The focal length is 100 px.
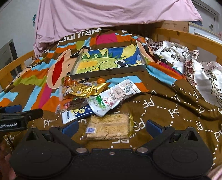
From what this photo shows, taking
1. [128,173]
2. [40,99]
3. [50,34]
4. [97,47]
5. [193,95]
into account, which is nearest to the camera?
[128,173]

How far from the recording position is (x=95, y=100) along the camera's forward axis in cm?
29.1

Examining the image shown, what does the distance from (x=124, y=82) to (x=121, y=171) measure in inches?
11.57

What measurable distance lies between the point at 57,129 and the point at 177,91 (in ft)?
0.94

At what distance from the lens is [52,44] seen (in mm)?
781

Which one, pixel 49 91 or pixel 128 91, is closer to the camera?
pixel 128 91

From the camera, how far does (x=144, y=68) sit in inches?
16.30

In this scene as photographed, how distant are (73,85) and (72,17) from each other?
0.76m

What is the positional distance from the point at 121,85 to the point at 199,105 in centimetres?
23.3

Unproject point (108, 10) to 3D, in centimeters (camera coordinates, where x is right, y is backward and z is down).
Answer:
(-2.6, -59.0, -64.2)

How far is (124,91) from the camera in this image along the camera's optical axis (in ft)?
1.02

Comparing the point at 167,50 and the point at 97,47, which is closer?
the point at 167,50

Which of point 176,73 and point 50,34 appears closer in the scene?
point 176,73

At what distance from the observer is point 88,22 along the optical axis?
66.9 cm

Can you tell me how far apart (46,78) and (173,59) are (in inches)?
24.11

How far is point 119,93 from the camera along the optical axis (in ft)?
1.00

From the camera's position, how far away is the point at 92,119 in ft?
0.79

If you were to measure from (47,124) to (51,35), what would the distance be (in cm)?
91.6

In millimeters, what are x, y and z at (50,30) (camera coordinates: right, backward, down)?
(-593, -713, -627)

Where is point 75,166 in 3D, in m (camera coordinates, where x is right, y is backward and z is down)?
(-0.019, -0.042, 0.036)

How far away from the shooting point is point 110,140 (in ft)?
0.61

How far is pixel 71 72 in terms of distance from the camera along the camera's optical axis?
458mm

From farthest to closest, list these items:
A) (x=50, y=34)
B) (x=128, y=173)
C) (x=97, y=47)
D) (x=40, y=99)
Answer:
1. (x=50, y=34)
2. (x=97, y=47)
3. (x=40, y=99)
4. (x=128, y=173)
